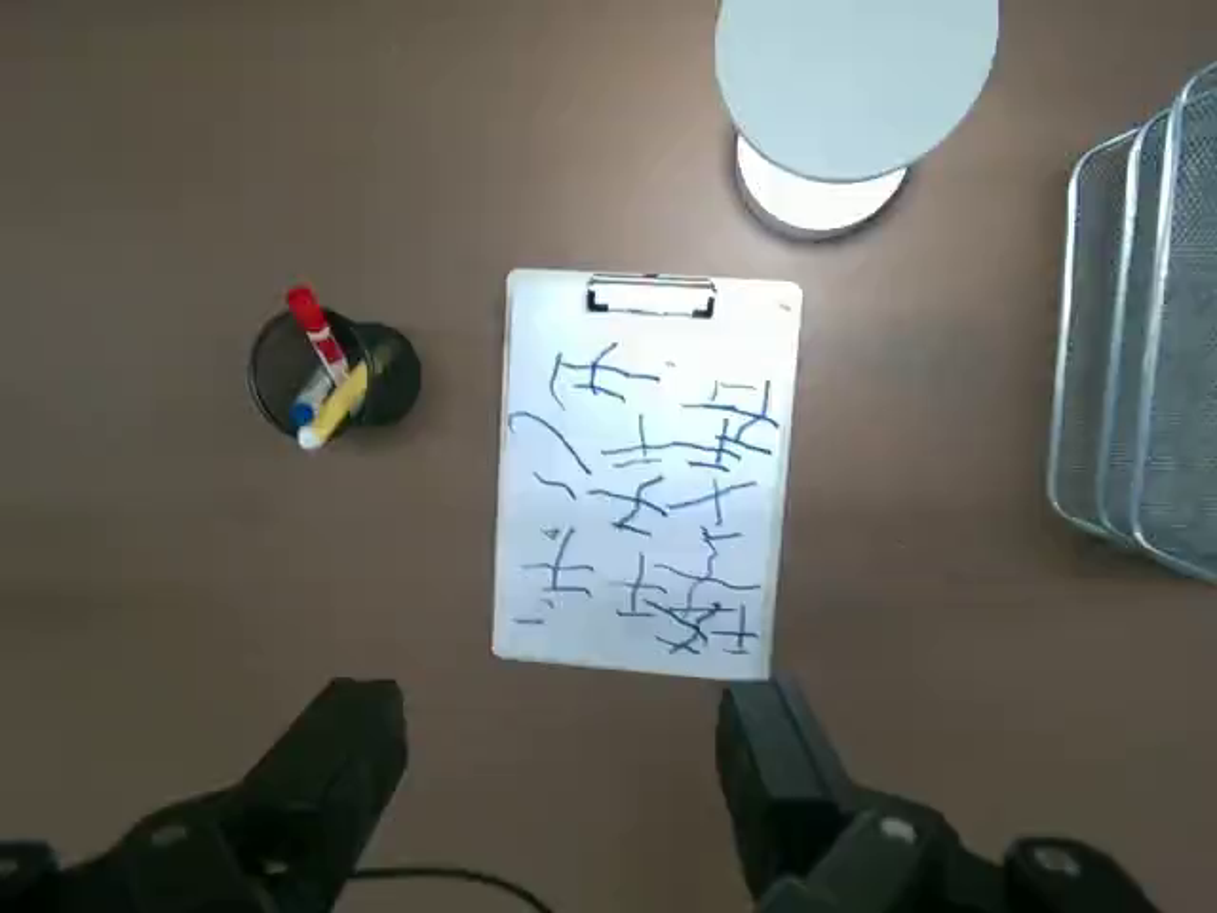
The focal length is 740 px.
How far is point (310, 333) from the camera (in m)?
0.484
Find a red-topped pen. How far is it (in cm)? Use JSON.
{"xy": [301, 303], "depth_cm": 46.4}
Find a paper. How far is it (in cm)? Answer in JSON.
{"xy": [643, 447], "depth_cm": 56.6}
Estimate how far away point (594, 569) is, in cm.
58.1
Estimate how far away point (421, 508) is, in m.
0.595
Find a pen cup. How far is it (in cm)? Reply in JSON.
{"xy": [280, 366], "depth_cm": 50.9}
